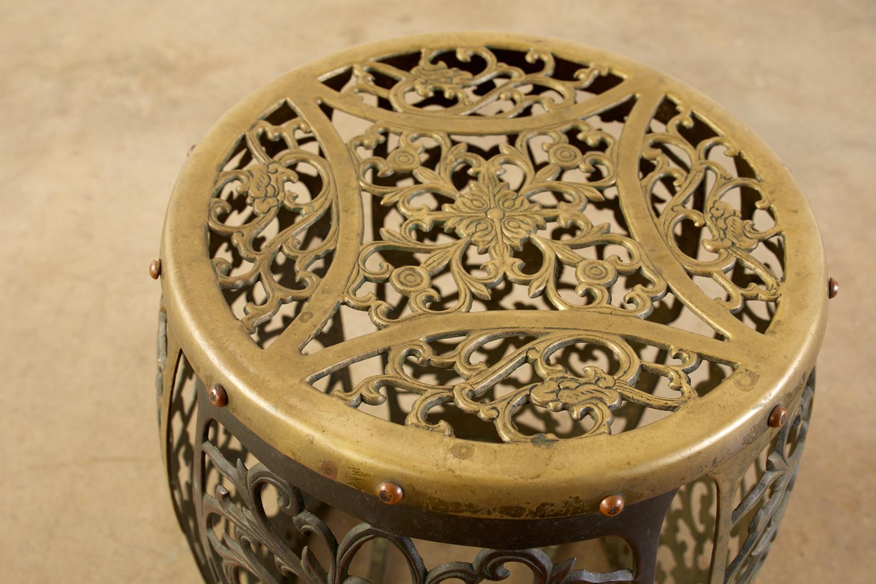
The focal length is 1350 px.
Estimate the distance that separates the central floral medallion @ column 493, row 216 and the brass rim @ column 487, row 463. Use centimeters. 17.9
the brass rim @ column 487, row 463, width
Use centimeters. 30.2
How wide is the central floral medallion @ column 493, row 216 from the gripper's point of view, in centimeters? 5.5
